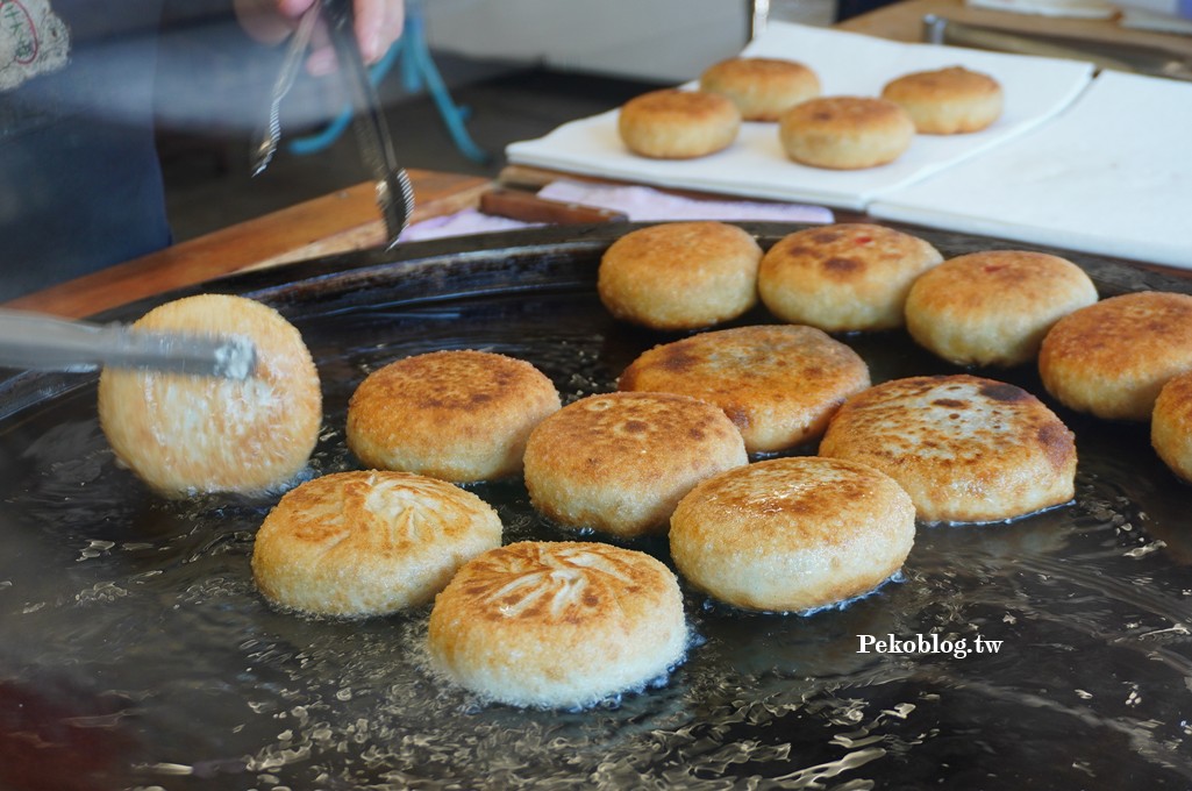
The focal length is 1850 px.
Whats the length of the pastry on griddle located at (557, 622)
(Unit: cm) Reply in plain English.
That's around 8.8 centimetres.

